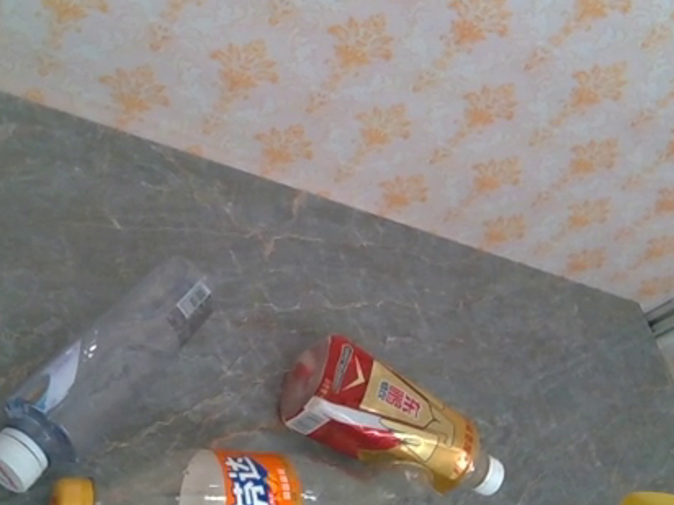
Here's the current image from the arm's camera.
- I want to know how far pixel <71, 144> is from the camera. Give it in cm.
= 50.6
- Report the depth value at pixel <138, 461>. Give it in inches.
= 15.5
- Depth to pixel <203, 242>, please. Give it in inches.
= 20.8
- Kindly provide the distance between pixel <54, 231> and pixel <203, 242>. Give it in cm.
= 12.1
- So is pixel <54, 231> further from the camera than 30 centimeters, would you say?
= yes
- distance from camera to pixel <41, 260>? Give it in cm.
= 43.3
